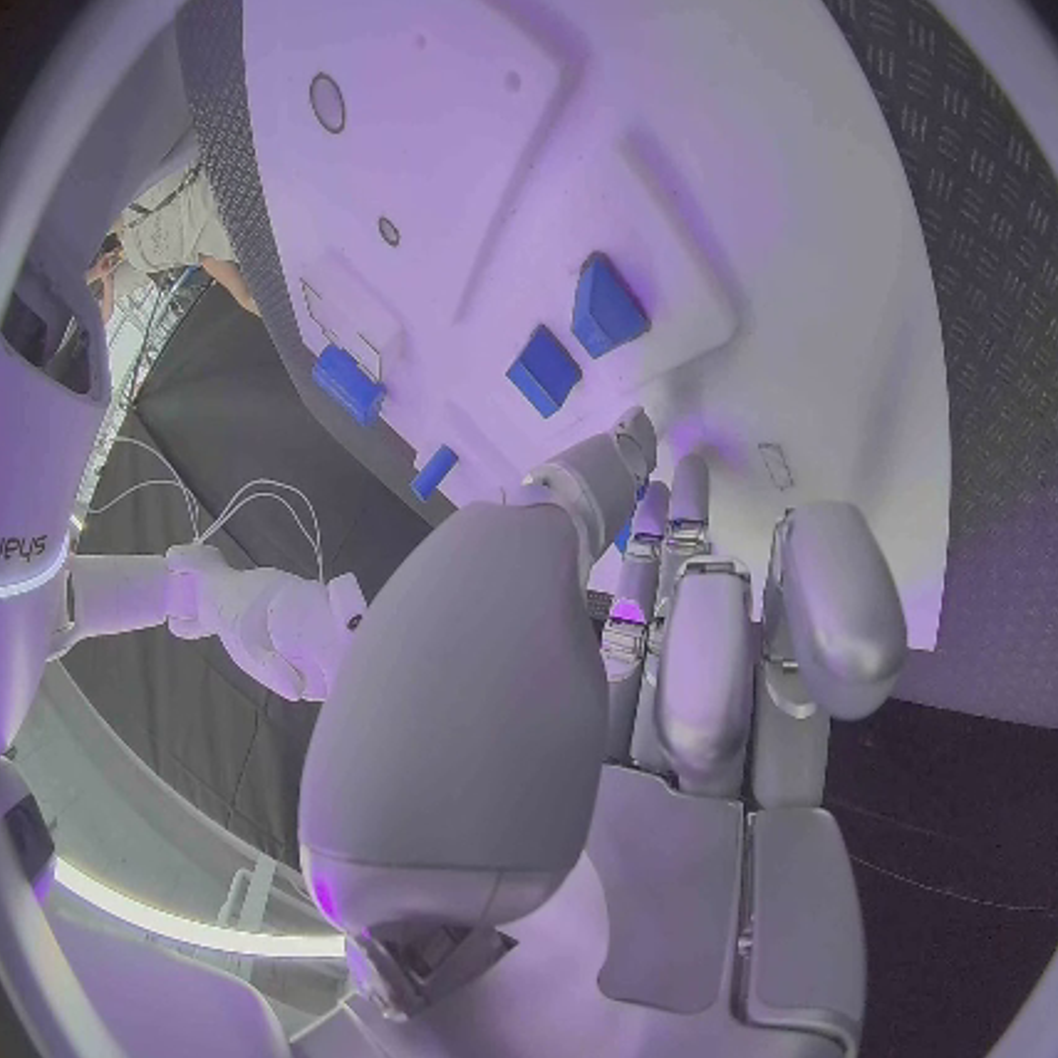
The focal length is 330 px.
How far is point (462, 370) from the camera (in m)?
0.166
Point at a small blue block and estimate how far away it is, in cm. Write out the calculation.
Location: (608, 315)
Edges: (579, 278), (622, 342)
Size in pixels = √((622 − 579)² + (342 − 278)²) = 77 px
True size ≈ 2.0 cm
Depth = focal length × true size / size in pixels = 330 × 2.0 / 77 = 8.6 cm
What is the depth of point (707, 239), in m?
0.064
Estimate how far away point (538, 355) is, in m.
0.108
